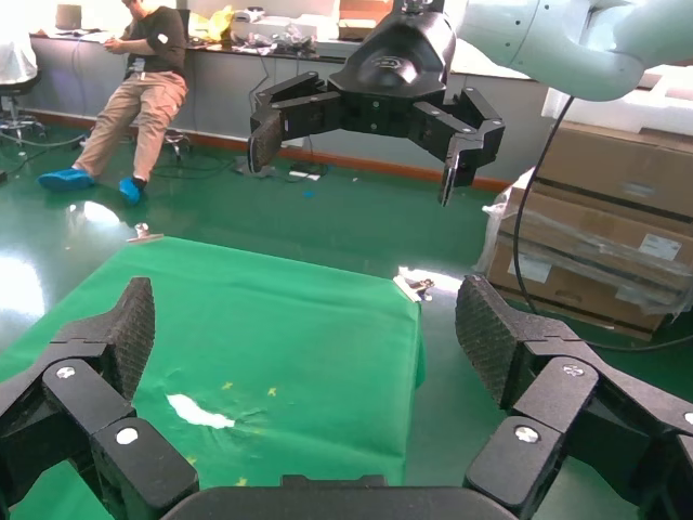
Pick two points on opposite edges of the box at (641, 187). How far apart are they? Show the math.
Physical size ~ 29.9 cm
Opposite edges: (633, 219), (656, 134)
Size in pixels = sqrt((656 - 633)**2 + (219 - 134)**2) = 88 px
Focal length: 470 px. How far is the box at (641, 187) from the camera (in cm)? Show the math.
Depth = focal length * physical size / size in pixels = 470 * 29.9 / 88 = 159.7 cm
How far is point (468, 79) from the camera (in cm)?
271.3
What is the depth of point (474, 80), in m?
2.707
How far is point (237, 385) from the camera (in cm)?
66.2
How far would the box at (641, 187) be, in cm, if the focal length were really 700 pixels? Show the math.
Depth = focal length * physical size / size in pixels = 700 * 29.9 / 88 = 237.8 cm
